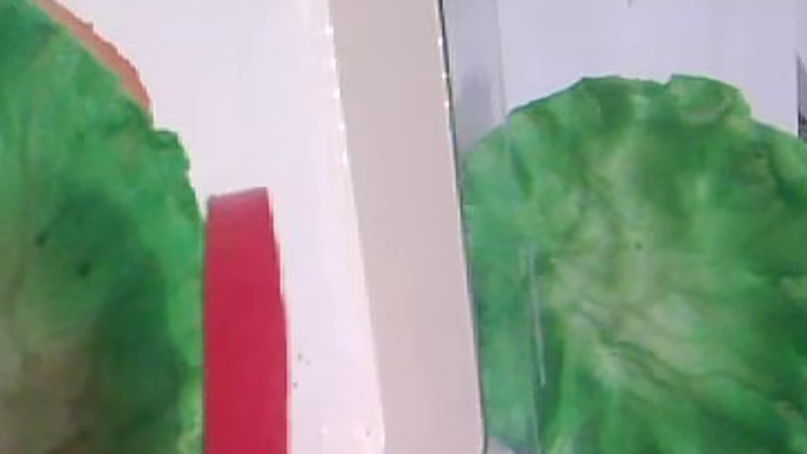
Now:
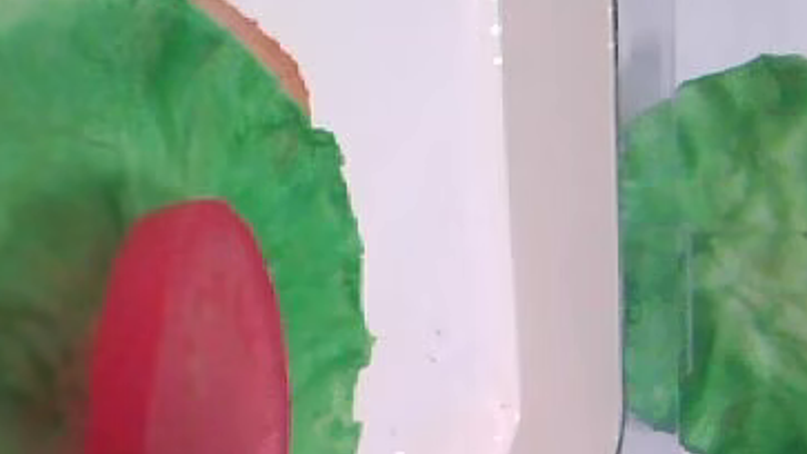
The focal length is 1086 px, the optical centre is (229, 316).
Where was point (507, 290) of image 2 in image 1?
[364, 314]
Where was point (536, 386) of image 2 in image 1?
[399, 409]
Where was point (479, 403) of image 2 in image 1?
[344, 429]
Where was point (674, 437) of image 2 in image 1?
out of view
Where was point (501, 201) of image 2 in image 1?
[351, 225]
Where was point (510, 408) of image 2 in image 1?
[375, 433]
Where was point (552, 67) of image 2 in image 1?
[389, 90]
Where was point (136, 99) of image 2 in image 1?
out of view
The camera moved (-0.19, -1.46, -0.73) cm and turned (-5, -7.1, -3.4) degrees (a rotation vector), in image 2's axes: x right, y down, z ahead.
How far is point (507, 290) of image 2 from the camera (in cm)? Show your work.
In image 1: (364, 314)
Lens distortion: small
With the camera's turn undone = (364, 314) rotated by (5, 7.1, 3.4) degrees = (507, 230)
Disparity in y = 230 - 290 = -60 px
Pixels from centre = 230 - 316 = -86 px
Depth = (focal length · move down - pixels from centre · move ahead) / disparity = (1086 · (-1.46) - (-86) · (-0.73)) / (-60) = (-1585.56 - 62.78) / (-60) = -1648.34 / (-60) = 27.5 cm
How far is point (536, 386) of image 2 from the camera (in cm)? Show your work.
In image 1: (399, 409)
Lens distortion: small
With the camera's turn undone = (399, 409) rotated by (5, 7.1, 3.4) degrees = (536, 329)
Disparity in y = 329 - 386 = -57 px
Pixels from centre = 329 - 316 = 13 px
Depth = (focal length · move down - pixels from centre · move ahead) / disparity = (1086 · (-1.46) - 13 · (-0.73)) / (-57) = (-1585.56 - (-9.49)) / (-57) = -1576.07 / (-57) = 27.7 cm
